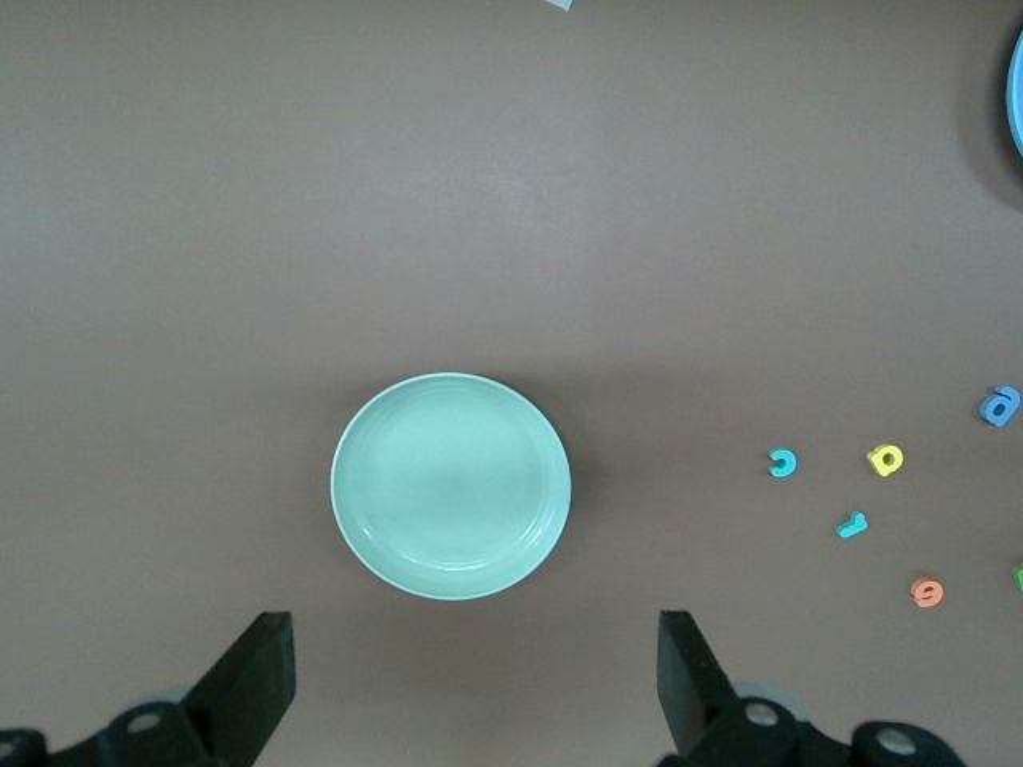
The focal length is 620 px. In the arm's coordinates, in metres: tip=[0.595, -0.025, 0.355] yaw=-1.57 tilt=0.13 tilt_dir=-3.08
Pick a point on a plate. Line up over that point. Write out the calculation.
Plate: at (449, 475)
Spot straight below the gripper: (500, 370)
Gap right in the image ≈ -0.045 m
Gap up in the image ≈ -0.088 m
Image right, in the arm's axes = (cos(yaw), sin(yaw)) = (cos(-1.57), sin(-1.57)) = (0.001, -1.000)
Image up, in the arm's axes = (-sin(yaw), cos(yaw)) = (1.000, 0.001)
Move = gap right × image right + gap up × image up = -0.045 × (0.001, -1.000) + (-0.088) × (1.000, 0.001) = (-0.088, 0.045) m
Goal = tip + move = (0.595, -0.025) + (-0.088, 0.045) = (0.507, 0.020) m
Length of the move = √((-0.088)² + 0.045²) = 0.099 m
Lined up before moving (within 0.02 m)? 0.099 ≥ 0.02, so no
